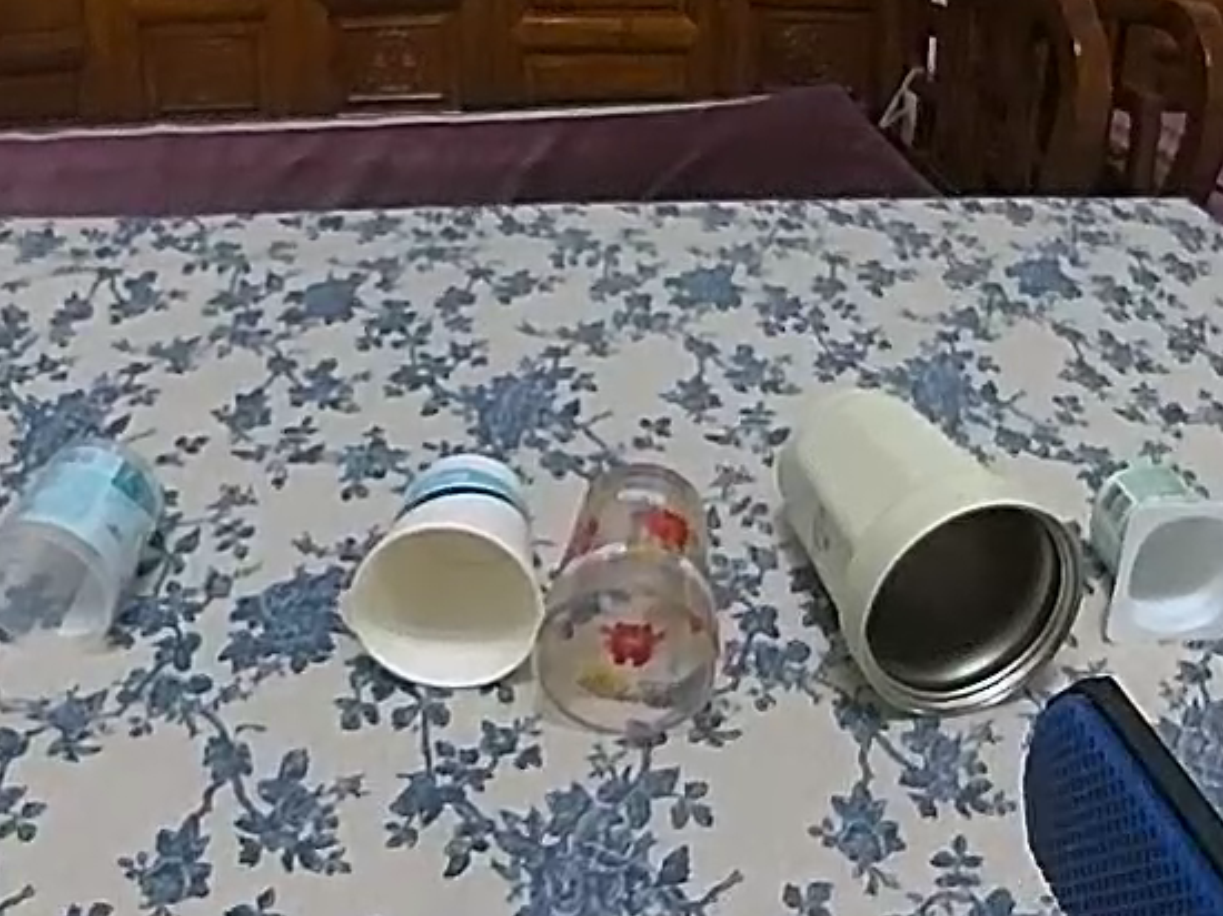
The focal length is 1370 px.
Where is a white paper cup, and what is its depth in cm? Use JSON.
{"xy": [441, 596], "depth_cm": 49.6}
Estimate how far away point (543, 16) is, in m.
1.548
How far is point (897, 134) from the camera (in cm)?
144.4
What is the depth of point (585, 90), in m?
1.569
